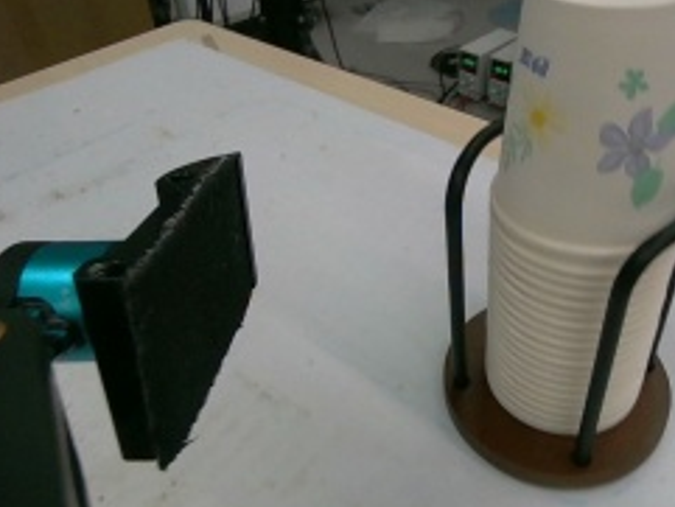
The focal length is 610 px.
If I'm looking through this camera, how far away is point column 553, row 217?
0.195 meters

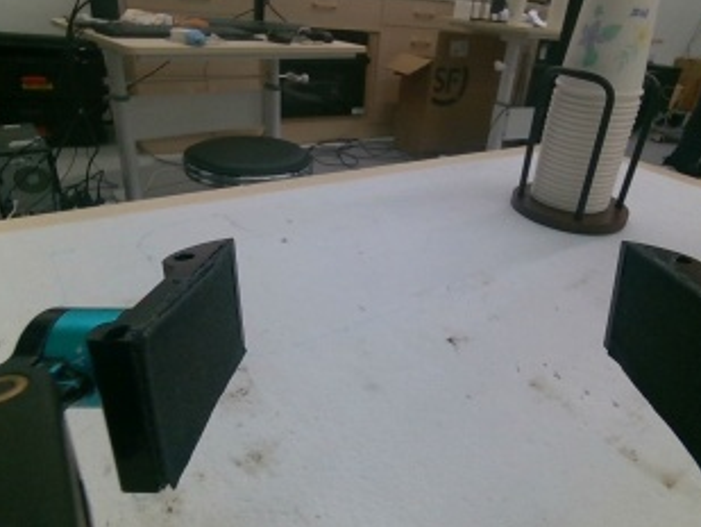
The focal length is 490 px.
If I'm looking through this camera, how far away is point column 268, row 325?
0.277 meters

